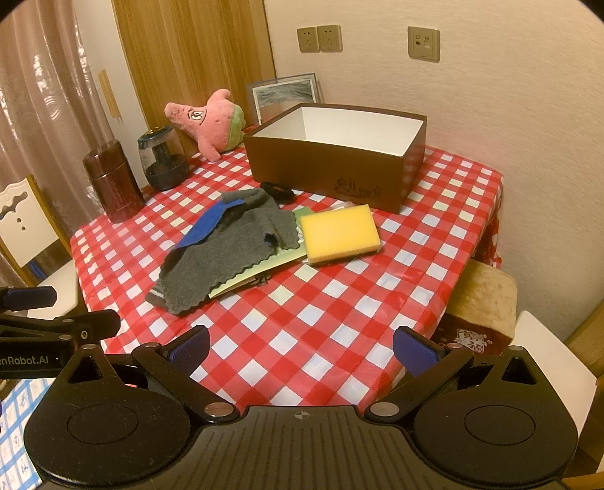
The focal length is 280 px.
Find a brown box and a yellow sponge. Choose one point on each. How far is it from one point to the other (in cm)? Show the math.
Brown box: pixel (361, 155), depth: about 44.1 cm
Yellow sponge: pixel (347, 232), depth: about 41.1 cm
Difference in the image plane: about 13.7 cm
Depth difference = 44.1 - 41.1 = 3.0 cm
Total distance = sqrt(difference in the image plane^2 + depth difference^2) = sqrt(13.7^2 + 3.0^2) = 14.0 cm
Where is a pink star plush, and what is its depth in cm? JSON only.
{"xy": [214, 124], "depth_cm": 68.9}
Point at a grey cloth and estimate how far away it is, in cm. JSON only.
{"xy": [250, 230], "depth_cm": 45.0}
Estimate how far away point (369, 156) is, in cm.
43.4
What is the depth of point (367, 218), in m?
0.416
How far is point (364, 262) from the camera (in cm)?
42.3
